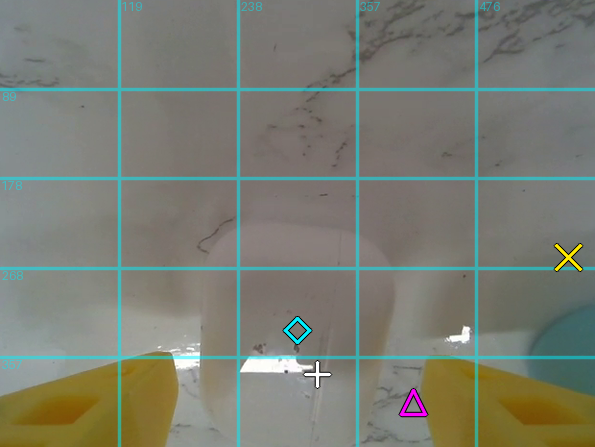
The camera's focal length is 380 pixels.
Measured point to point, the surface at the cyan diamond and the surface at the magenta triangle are 0.048m apart.
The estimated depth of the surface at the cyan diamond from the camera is 0.087m.
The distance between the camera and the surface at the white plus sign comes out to 0.091m.
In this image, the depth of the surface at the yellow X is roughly 0.091m.
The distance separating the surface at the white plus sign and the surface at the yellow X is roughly 0.068m.
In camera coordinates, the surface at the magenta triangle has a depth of 0.108m.
